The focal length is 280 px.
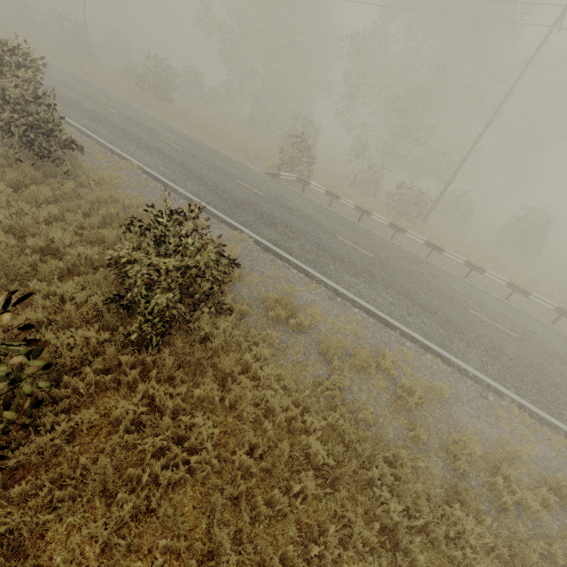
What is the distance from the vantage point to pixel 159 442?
158 inches

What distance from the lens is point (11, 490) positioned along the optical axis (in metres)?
3.26

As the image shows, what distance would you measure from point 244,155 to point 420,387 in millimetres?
18107

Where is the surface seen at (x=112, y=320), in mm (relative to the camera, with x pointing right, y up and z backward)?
(-3390, -727, -5605)

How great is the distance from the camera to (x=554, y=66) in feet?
95.5

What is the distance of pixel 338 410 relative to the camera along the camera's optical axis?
17.4 ft

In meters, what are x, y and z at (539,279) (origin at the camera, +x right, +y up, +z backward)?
(16.64, 0.26, -18.39)

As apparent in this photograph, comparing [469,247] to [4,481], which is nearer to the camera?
[4,481]

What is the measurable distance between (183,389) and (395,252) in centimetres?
1151

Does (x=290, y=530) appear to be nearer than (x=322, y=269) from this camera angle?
Yes

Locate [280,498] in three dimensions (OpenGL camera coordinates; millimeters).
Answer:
(-44, -3024, -3990)

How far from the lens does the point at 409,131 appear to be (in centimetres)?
2141

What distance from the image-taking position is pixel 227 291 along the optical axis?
6828mm

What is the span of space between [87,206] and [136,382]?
19.8 ft

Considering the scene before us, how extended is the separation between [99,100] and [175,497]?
23.2 meters

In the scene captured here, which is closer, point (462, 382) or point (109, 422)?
point (109, 422)

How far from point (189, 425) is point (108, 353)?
1821 mm

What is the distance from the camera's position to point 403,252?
1373 centimetres

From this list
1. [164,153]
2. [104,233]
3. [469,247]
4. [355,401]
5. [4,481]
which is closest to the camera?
[4,481]

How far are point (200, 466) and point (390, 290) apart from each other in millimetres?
8113

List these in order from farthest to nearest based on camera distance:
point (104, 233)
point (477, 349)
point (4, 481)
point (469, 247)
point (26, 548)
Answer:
point (469, 247), point (477, 349), point (104, 233), point (4, 481), point (26, 548)

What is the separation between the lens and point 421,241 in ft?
47.3

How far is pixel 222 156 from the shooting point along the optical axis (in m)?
17.3
